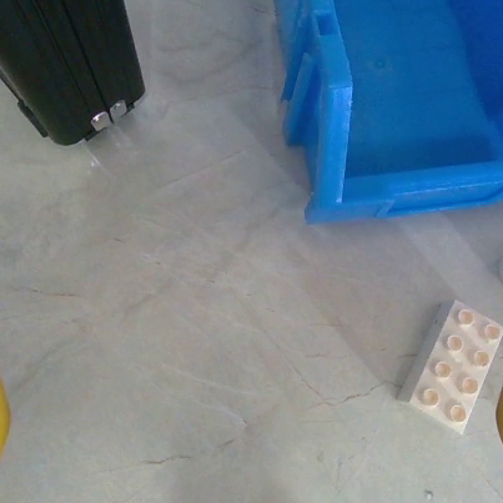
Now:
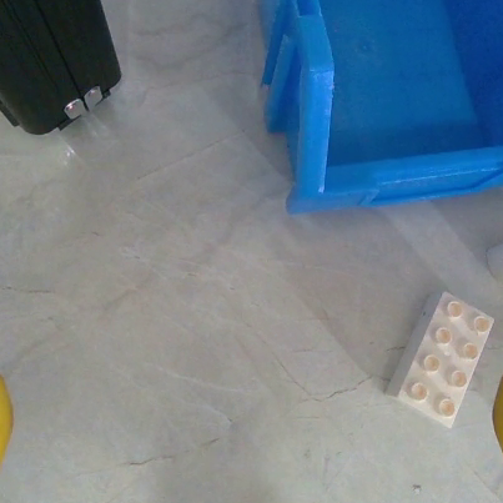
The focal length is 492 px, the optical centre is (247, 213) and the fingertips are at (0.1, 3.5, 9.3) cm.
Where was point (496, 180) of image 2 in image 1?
out of view
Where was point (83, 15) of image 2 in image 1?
[111, 33]
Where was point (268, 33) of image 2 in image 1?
[289, 51]
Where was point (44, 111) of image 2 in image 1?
[72, 123]
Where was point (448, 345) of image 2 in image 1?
[459, 352]
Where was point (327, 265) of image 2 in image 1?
[341, 273]
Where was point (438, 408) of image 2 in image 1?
[449, 414]
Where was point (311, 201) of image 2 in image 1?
[328, 211]
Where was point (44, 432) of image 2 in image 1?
[66, 430]
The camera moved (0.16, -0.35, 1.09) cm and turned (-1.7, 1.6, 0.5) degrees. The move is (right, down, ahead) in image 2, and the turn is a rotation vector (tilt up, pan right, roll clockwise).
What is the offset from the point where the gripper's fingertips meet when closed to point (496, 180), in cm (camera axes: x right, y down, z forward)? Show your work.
Match in image 1: out of view, so can't triangulate
Depth by eye ≈ 26.4 cm
Right of the camera = (x − centre x) × depth / focal length = (496 − 247) × 26.4 / 492 = 13.4 cm
Down from the camera = (y − centre y) × depth / focal length = (180 − 213) × 26.4 / 492 = -1.8 cm
Offset = (right, down, depth) − fingertips = (13.4, -1.8, 26.4) − (0.1, 3.5, 9.3) = (13.3, -5.3, 17.1) cm
Is that point where the fingertips would close? no
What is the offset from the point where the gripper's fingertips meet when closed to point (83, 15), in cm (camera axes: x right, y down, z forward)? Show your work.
Match in image 1: (111, 33)
Lens distortion: small, but the point shifts too little to triangulate reliably
Depth by eye ≈ 22.0 cm
Right of the camera ≈ -7.4 cm
Down from the camera ≈ -9.0 cm
Offset = (right, down, depth) − fingertips = (-7.4, -9.0, 22.0) − (0.1, 3.5, 9.3) = (-7.5, -12.5, 12.7) cm
Is that point where the fingertips would close? no
